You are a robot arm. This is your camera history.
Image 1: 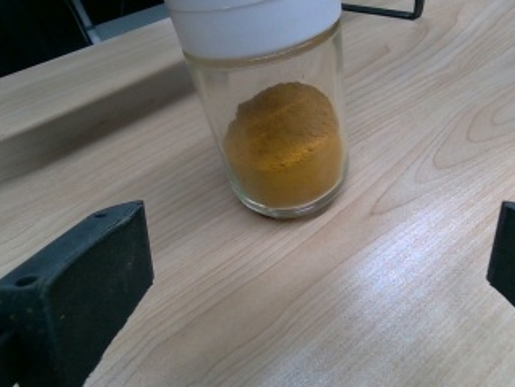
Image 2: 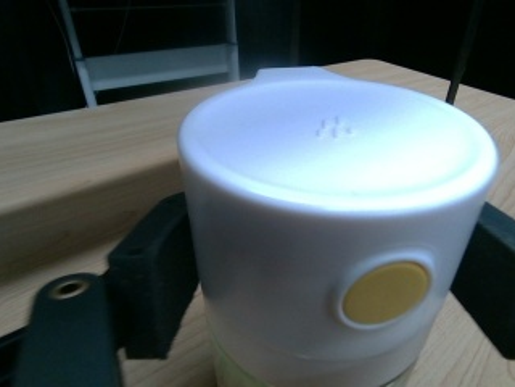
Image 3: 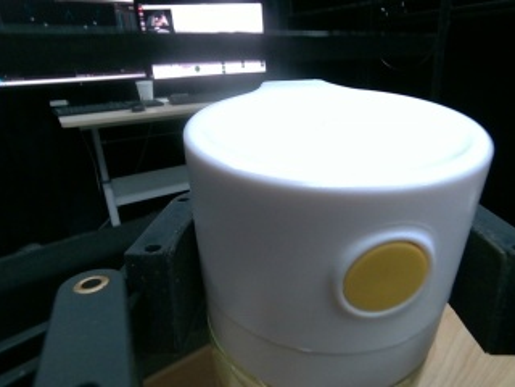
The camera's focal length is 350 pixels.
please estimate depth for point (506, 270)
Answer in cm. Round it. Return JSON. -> {"result_cm": 6}
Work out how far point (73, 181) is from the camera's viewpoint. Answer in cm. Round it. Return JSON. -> {"result_cm": 189}
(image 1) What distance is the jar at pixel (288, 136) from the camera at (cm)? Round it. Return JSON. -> {"result_cm": 16}
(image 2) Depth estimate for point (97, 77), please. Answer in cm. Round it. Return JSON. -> {"result_cm": 145}
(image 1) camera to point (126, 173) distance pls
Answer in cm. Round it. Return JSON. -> {"result_cm": 28}
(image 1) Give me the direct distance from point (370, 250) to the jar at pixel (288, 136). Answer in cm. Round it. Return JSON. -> {"result_cm": 7}
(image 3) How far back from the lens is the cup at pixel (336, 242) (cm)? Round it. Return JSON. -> {"result_cm": 5}
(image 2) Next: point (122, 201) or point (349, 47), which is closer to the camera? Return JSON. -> {"result": "point (122, 201)"}
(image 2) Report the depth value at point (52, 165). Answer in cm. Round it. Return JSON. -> {"result_cm": 26}
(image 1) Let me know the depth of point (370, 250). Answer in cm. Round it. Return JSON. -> {"result_cm": 18}
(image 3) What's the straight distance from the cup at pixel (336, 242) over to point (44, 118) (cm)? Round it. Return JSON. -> {"result_cm": 206}
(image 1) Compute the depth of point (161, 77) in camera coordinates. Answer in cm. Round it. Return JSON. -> {"result_cm": 41}
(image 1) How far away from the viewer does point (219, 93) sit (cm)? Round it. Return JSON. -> {"result_cm": 16}
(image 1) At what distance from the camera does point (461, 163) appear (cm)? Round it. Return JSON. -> {"result_cm": 21}
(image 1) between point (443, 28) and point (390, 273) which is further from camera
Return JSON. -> {"result": "point (443, 28)"}
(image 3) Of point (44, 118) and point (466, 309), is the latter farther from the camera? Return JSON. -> {"result": false}
